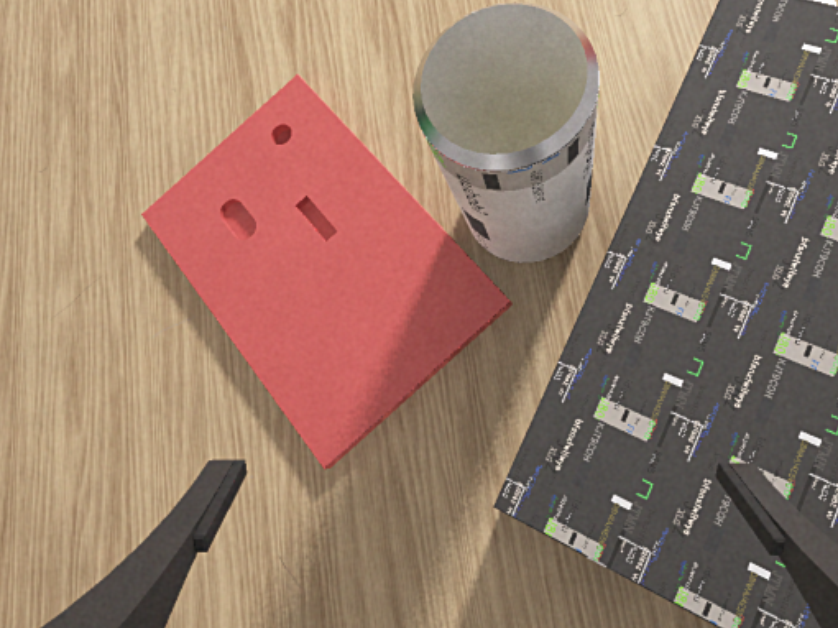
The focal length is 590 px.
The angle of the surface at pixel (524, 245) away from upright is 0°.
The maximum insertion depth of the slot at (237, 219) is 0.5 cm.
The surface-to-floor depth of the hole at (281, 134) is 0.7 cm.
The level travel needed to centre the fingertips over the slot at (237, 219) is 21.1 cm.
